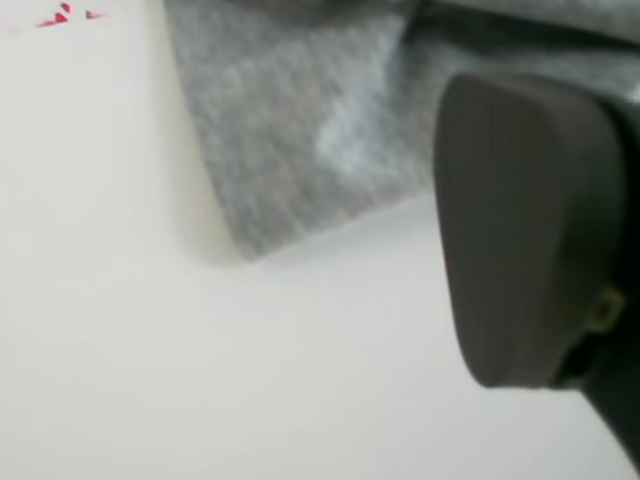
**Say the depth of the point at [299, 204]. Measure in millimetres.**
219mm.

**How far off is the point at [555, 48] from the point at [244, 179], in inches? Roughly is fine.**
4in.

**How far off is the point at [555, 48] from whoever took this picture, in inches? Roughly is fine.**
9in.

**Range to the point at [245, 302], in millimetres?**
227mm.

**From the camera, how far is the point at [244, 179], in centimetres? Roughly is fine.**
22cm.

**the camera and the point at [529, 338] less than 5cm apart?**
Nope.

